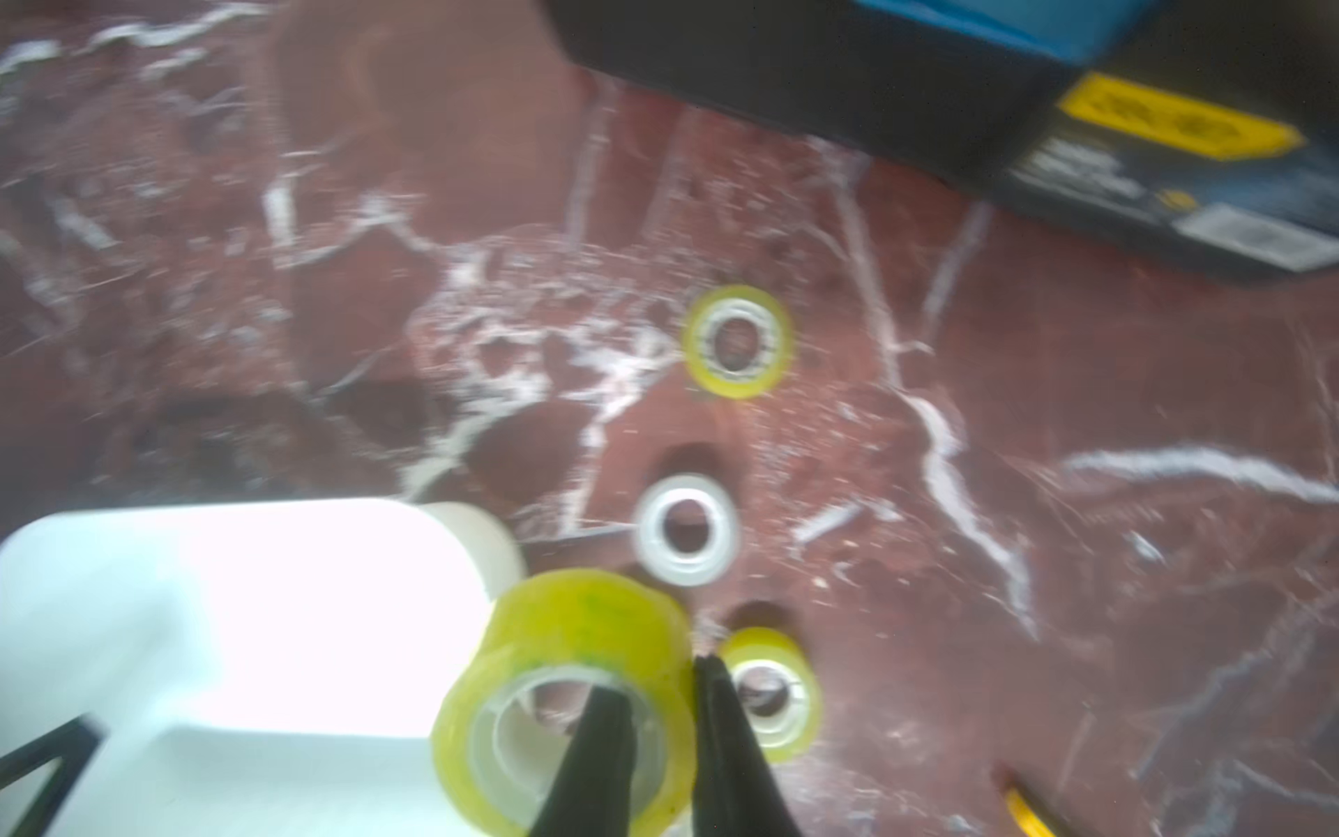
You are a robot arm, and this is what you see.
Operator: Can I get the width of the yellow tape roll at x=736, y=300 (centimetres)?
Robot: About 5.0 centimetres.
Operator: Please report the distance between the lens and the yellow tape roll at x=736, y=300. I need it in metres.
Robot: 0.215 metres.
